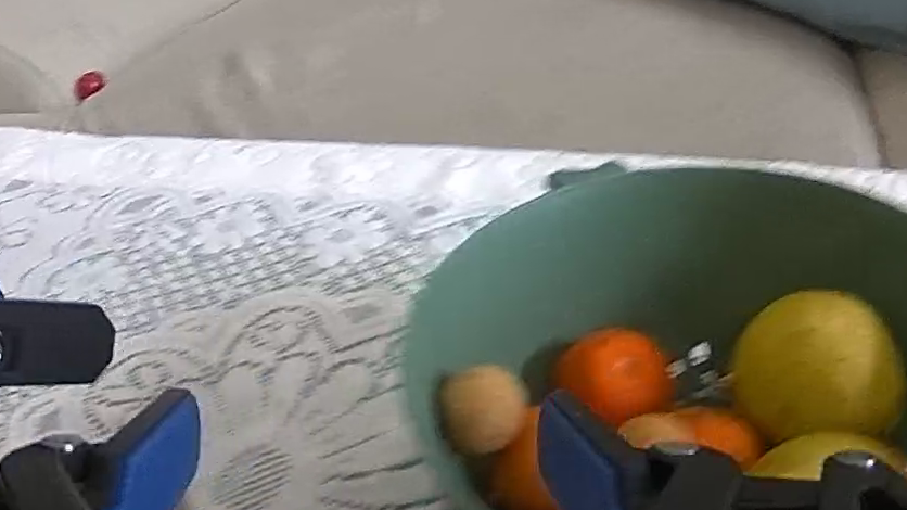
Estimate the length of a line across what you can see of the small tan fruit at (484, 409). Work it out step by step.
Real span ≈ 2.8 cm
Endpoints: (475, 366), (494, 454)
Span in pixels = √((494 - 475)² + (454 - 366)²) = 90 px
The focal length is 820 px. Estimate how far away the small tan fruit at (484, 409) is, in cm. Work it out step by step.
Depth = focal length × real span / span in pixels = 820 × 2.8 / 90 = 25.5 cm
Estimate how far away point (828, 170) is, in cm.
43.0
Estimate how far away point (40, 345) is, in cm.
16.2
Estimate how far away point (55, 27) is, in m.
0.874
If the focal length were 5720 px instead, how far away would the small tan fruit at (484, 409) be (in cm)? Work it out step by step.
Depth = focal length × real span / span in pixels = 5720 × 2.8 / 90 = 178.0 cm
